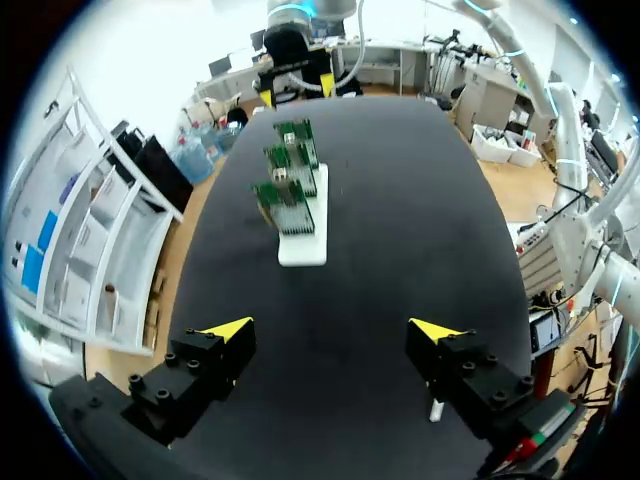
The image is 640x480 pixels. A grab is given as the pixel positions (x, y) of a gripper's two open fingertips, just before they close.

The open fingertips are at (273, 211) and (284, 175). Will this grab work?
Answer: Yes

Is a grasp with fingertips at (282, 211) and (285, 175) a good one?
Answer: Yes

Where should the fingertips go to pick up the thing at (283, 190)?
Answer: [[252, 200], [311, 188]]

